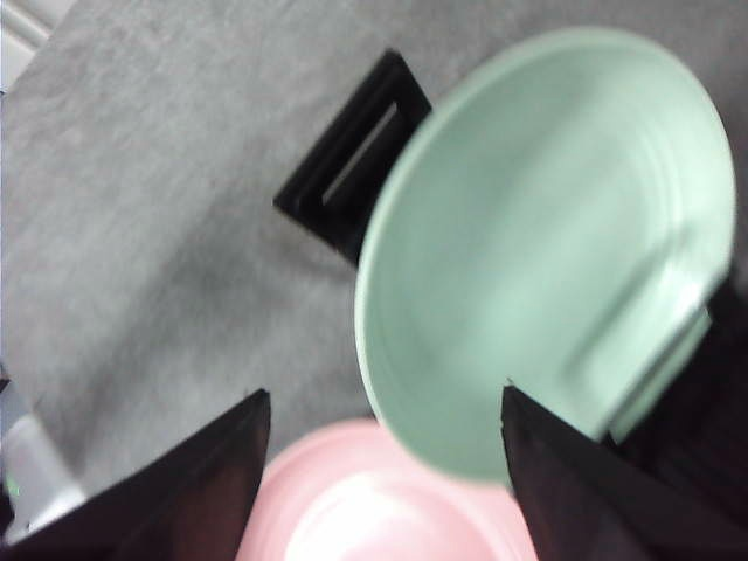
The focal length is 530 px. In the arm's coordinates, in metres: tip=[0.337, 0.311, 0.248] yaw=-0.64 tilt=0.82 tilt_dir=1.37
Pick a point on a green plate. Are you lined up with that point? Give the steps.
Green plate: at (549, 234)
Where the gripper would land, going straight down: (533, 445)
Error right in the image: about 0.030 m
Error up in the image: about 0.091 m
Image right, in the arm's axes = (cos(yaw), sin(yaw)) = (cos(-0.64), sin(-0.64)) = (0.802, -0.597)
Image up, in the arm's axes = (-sin(yaw), cos(yaw)) = (0.597, 0.802)
Move = error right * image right + error up * image up = 0.030 * (0.802, -0.597) + 0.091 * (0.597, 0.802) = (0.078, 0.055) m
Goal = tip + move = (0.337, 0.311) + (0.078, 0.055) = (0.415, 0.366) m
Length of the move = sqrt(0.078^2 + 0.055^2) = 0.095 m
Lined up (within 0.02 m)? 0.095 >= 0.02, so no
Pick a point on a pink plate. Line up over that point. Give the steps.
Pink plate: at (374, 504)
Where the gripper would land, going straight down: (533, 445)
Error right in the image: about -0.099 m
Error up in the image: about -0.033 m
Image right, in the arm's axes = (cos(yaw), sin(yaw)) = (cos(-0.64), sin(-0.64)) = (0.802, -0.597)
Image up, in the arm's axes = (-sin(yaw), cos(yaw)) = (0.597, 0.802)
Move = error right * image right + error up * image up = -0.099 * (0.802, -0.597) + (-0.033) * (0.597, 0.802) = (-0.099, 0.033) m
Goal = tip + move = (0.337, 0.311) + (-0.099, 0.033) = (0.238, 0.344) m
Length of the move = sqrt((-0.099)^2 + 0.033^2) = 0.104 m
Lined up to begin with (within 0.02 m)? 0.104 >= 0.02, so no
